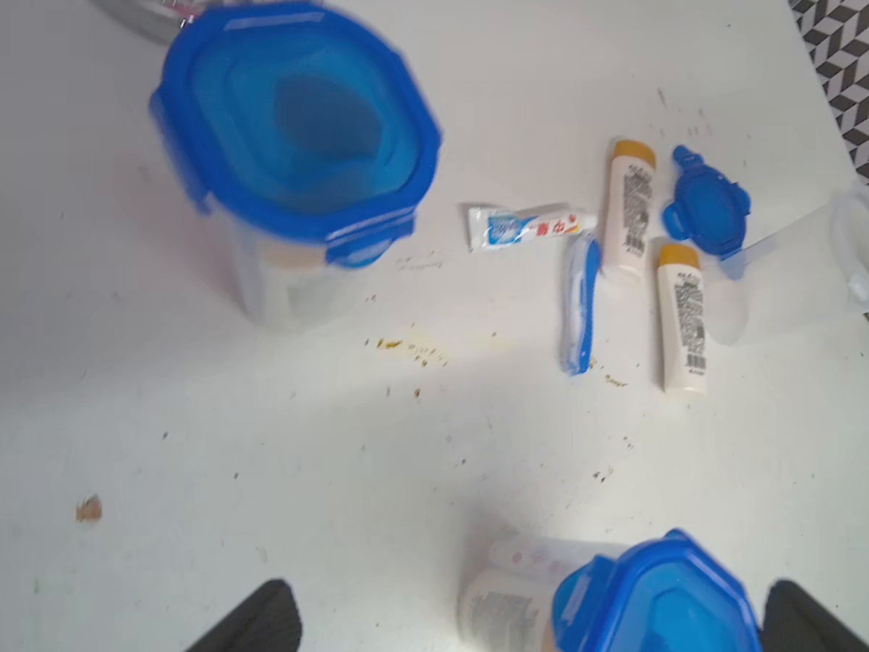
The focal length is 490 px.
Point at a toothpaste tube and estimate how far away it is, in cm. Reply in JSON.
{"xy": [501, 227], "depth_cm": 35.9}
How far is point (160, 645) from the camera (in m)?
0.224
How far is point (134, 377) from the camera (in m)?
0.245
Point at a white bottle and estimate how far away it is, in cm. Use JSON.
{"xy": [633, 158], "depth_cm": 41.4}
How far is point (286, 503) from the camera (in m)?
0.260
